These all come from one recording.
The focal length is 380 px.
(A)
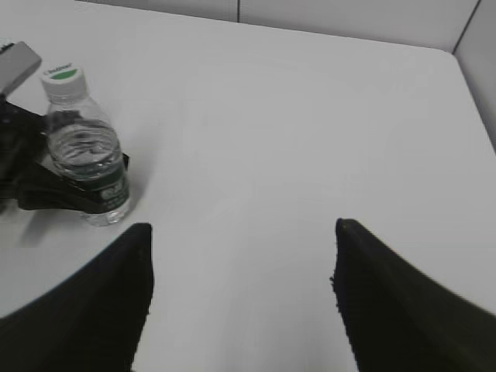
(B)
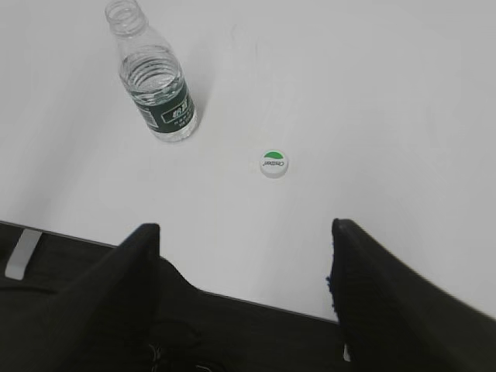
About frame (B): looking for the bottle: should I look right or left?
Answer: left
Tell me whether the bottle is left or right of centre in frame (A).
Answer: left
